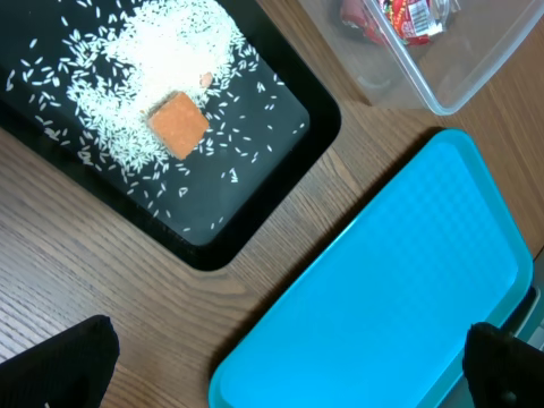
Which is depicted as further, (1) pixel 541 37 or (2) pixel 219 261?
(1) pixel 541 37

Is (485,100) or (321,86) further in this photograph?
(485,100)

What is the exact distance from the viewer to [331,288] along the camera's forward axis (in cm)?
39.8

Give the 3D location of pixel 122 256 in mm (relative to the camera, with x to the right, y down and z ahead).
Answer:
(-125, 45, 317)

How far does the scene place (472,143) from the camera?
1.356ft

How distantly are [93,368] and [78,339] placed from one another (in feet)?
0.035

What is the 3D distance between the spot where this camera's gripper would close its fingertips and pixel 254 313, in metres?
0.288

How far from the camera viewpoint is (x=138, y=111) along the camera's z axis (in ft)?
0.978

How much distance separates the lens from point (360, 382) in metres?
0.440

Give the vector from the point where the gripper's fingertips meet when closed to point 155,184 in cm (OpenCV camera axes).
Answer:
(-10.1, -5.1, 21.8)

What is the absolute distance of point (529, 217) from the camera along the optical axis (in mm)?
506

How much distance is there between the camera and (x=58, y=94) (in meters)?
0.277

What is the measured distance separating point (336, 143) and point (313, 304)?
0.172m

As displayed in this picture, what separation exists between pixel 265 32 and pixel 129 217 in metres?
0.189

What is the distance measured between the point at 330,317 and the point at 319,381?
77 millimetres

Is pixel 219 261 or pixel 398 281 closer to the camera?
pixel 219 261

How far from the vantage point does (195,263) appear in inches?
12.88

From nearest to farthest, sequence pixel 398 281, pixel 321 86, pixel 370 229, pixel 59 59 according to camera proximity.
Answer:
1. pixel 59 59
2. pixel 321 86
3. pixel 370 229
4. pixel 398 281

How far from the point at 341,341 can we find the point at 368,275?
82mm

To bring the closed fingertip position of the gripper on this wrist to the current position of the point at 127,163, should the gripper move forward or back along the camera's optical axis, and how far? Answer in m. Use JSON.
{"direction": "forward", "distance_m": 0.207}

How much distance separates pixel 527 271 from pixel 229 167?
0.451 meters

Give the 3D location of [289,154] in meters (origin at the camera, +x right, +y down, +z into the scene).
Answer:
(0.017, -0.047, 0.351)

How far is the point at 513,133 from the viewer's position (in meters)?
0.464

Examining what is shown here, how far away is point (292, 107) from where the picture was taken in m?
0.346

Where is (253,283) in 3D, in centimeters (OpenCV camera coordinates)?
(-1.8, 7.9, 36.6)

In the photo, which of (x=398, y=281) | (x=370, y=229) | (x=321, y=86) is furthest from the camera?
(x=398, y=281)

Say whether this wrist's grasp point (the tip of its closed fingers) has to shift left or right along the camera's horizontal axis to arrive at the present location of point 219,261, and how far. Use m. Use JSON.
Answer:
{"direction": "left", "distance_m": 0.049}
